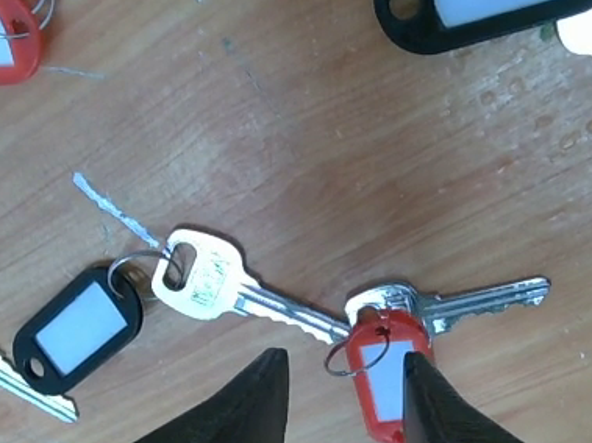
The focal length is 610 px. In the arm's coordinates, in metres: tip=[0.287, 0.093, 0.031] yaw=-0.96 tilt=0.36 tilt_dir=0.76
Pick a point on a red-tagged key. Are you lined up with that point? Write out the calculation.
Red-tagged key: at (386, 334)
Spot straight below the gripper: (348, 335)
Gap right in the image ≈ 0.010 m
Gap up in the image ≈ 0.000 m
Image right, in the arm's axes = (cos(yaw), sin(yaw)) = (cos(-0.96), sin(-0.96)) = (0.574, -0.819)
Image up, in the arm's axes = (-sin(yaw), cos(yaw)) = (0.819, 0.574)
Move = gap right × image right + gap up × image up = 0.010 × (0.574, -0.819) + 0.000 × (0.819, 0.574) = (0.006, -0.008) m
Target = tip + move = (0.287, 0.093) + (0.006, -0.008) = (0.293, 0.085) m
Distance to move = √(0.006² + (-0.008)²) = 0.010 m
Lined up (within 0.02 m)? 0.010 < 0.02, so yes
